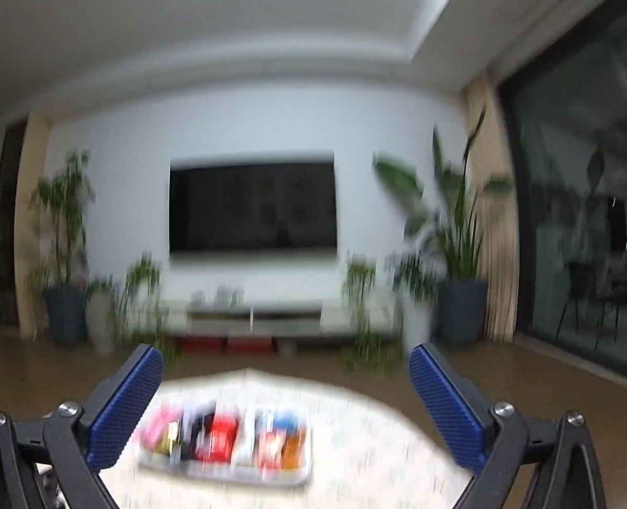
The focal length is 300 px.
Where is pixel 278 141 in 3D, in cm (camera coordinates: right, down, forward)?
(-27.4, -94.0, 235.8)

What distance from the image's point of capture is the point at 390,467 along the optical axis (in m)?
0.37

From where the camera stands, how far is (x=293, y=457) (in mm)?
383

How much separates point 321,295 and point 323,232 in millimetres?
506

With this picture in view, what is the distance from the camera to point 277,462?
369 mm

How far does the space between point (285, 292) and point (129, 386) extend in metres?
2.28

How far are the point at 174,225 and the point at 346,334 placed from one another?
1.57 meters

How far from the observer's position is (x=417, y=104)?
100.18 inches

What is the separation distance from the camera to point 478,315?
7.087 feet

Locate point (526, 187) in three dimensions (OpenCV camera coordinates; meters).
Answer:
(1.941, -0.605, 2.166)

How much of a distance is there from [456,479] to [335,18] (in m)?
2.78

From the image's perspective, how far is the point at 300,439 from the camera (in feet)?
1.40

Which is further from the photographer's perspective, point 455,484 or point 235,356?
point 235,356

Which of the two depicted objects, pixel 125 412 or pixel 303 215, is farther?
pixel 303 215

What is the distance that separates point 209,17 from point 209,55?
36.2cm

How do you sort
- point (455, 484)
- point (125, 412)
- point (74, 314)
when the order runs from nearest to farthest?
point (125, 412)
point (455, 484)
point (74, 314)

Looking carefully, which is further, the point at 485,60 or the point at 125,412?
the point at 485,60

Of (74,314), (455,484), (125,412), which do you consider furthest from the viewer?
(74,314)

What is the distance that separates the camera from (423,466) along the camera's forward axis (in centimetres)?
36.1

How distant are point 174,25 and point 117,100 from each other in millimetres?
1013

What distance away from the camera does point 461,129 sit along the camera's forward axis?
101.92 inches

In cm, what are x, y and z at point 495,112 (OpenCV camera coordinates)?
(170.0, -128.9, 216.3)

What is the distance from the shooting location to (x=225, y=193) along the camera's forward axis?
2229mm
